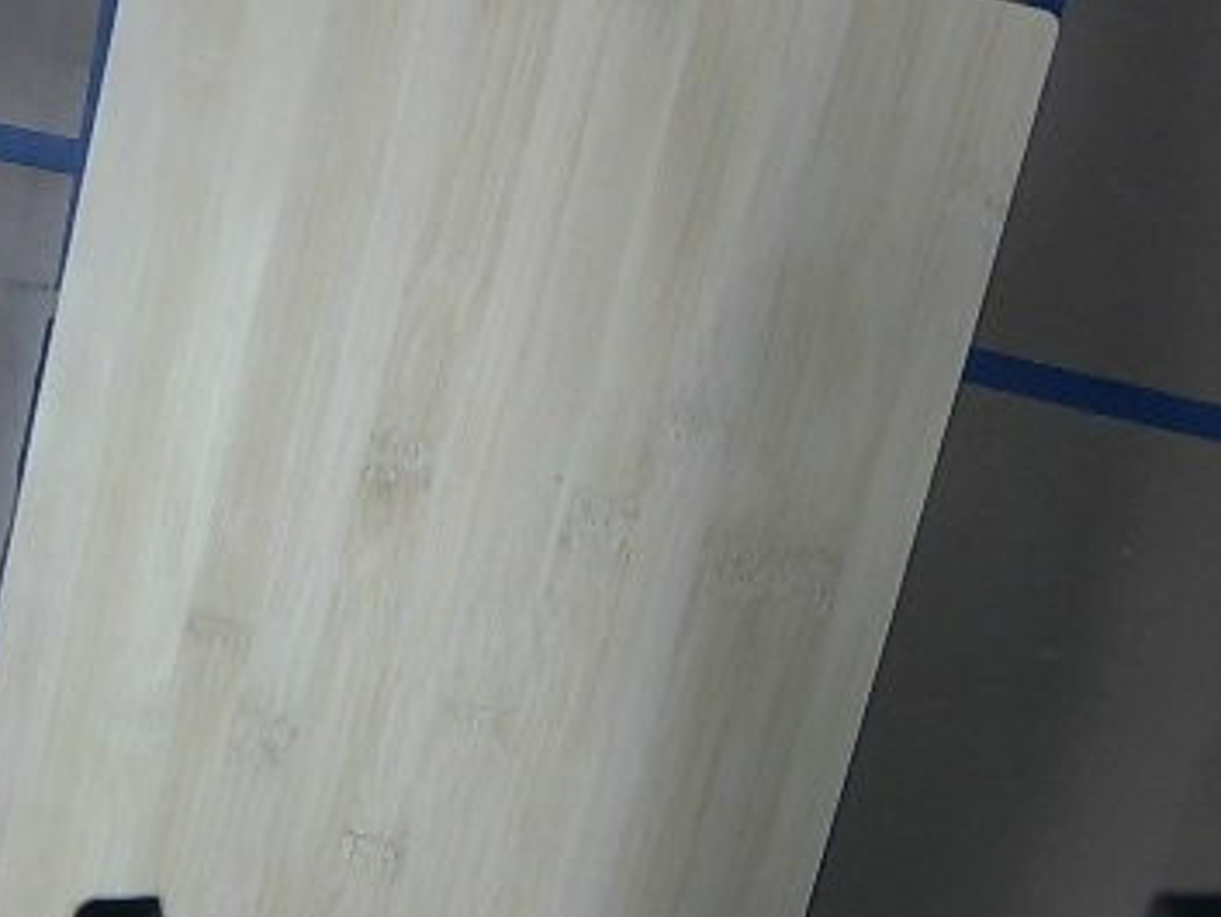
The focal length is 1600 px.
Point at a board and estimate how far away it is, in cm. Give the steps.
Position in the image: (534, 254)
Edges: (45, 373), (897, 586)
Size in pixels = sqrt((897 - 45)^2 + (586 - 373)^2) = 878 px
Actual size: about 24.2 cm
Distance = focal length * actual size / size in pixels = 1600 * 24.2 / 878 = 44.1 cm
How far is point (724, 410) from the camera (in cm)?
43.3
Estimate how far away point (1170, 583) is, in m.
0.442
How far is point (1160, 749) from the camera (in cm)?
44.9
